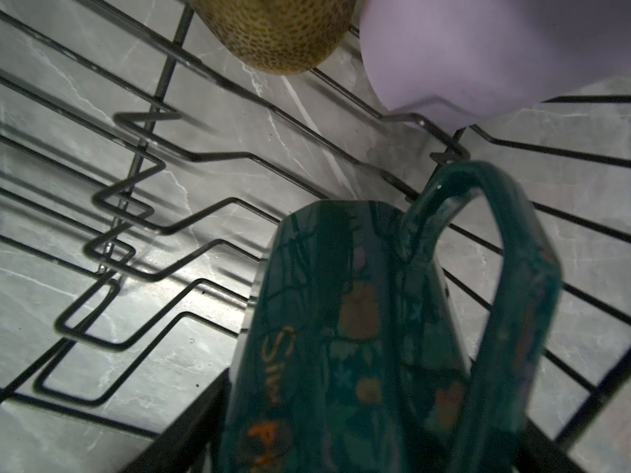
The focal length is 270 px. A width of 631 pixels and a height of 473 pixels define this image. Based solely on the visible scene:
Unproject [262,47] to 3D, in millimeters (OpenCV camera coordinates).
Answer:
(-20, -69, 104)

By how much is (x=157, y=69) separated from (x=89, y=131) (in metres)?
0.052

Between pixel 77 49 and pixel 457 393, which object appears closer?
pixel 457 393

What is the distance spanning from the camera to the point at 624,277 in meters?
0.187

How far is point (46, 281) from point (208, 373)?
0.119m

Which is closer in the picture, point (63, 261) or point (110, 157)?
point (110, 157)

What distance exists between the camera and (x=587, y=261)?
183 millimetres

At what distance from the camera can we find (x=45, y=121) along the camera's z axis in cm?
16.8

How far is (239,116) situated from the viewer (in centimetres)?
16.3

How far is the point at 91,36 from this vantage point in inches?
6.08

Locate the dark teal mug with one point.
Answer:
(343, 327)

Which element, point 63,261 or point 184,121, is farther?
point 63,261

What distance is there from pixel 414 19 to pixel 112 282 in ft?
0.728

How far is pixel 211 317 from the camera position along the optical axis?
20.5cm

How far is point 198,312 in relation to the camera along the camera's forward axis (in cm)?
20.4

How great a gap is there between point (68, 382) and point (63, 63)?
20.1cm

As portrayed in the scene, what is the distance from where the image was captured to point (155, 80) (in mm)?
158

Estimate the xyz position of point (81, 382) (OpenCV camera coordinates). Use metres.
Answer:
(-0.168, 0.099, 0.223)
